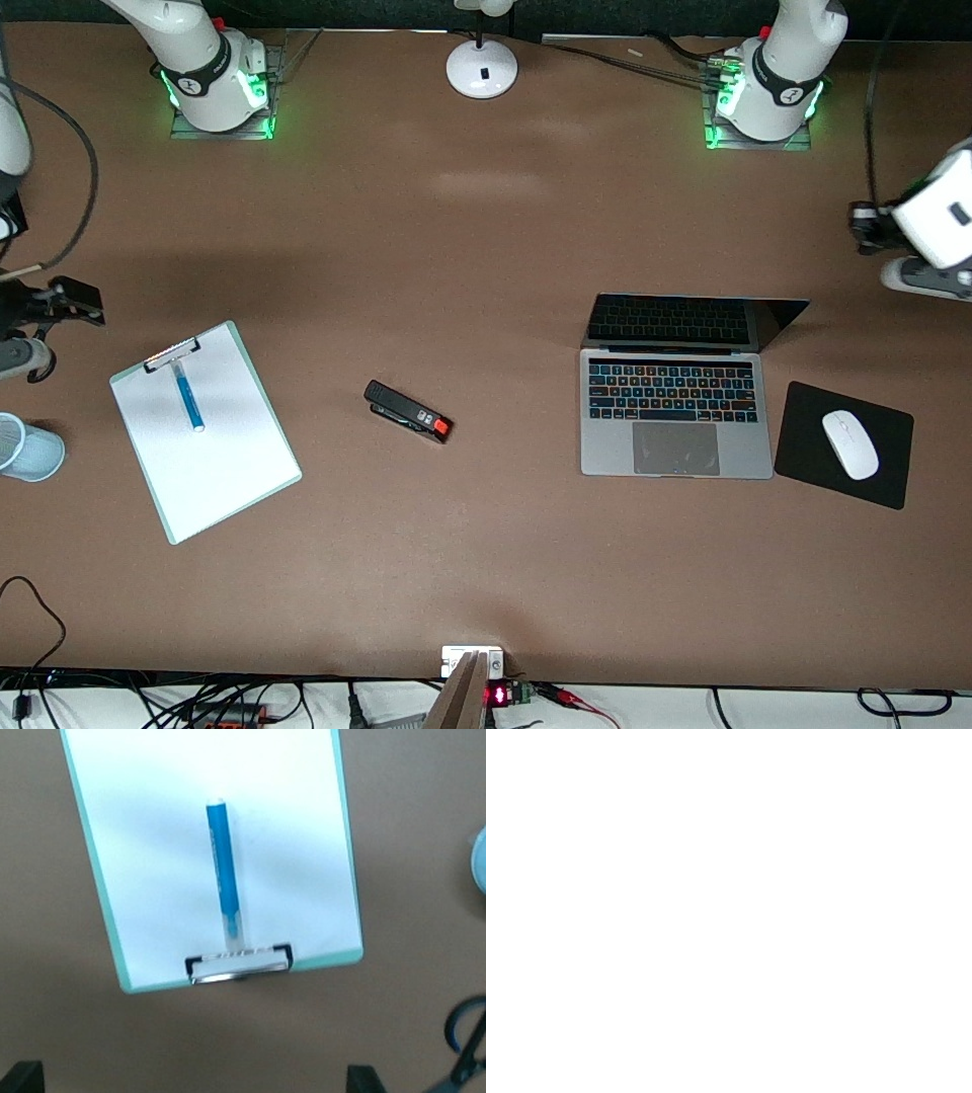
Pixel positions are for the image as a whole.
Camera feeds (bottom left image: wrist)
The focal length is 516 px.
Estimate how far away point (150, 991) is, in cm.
47.5
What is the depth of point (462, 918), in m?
0.445
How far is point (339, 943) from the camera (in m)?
0.454
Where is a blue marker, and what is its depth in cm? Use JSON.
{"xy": [224, 859], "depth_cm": 42.8}
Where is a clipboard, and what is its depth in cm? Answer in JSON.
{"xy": [205, 783], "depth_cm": 42.4}
